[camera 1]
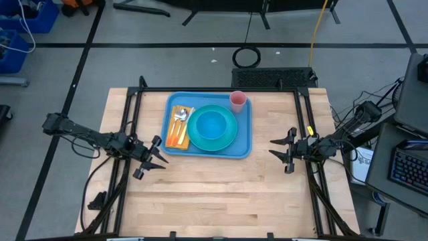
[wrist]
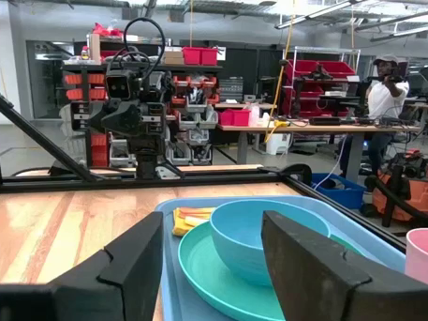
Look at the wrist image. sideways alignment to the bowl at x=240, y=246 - right by 0.05 m
